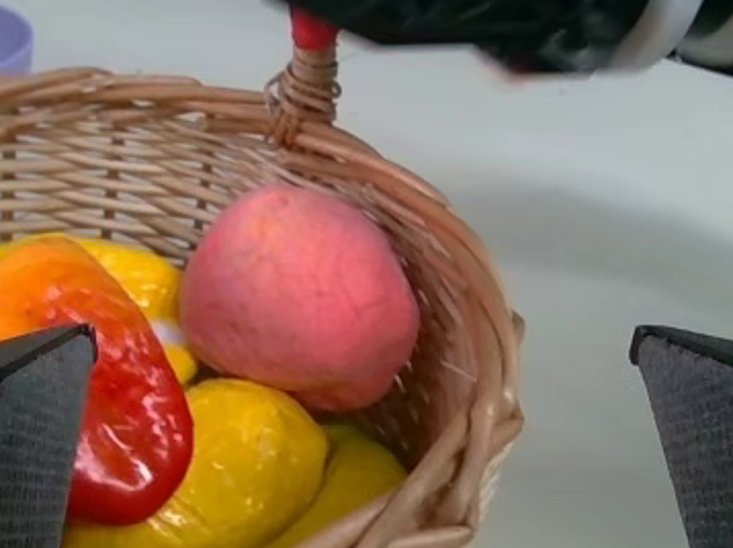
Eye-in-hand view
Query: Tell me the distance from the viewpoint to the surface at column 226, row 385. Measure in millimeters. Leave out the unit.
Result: 213
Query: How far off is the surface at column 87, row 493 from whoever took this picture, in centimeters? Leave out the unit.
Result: 16.9
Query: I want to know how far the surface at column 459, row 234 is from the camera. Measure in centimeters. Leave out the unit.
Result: 21.6
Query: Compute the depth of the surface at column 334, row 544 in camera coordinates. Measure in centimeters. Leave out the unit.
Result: 12.5
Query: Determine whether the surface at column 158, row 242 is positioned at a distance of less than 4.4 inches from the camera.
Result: No.
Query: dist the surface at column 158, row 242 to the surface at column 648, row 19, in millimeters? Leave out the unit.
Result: 165
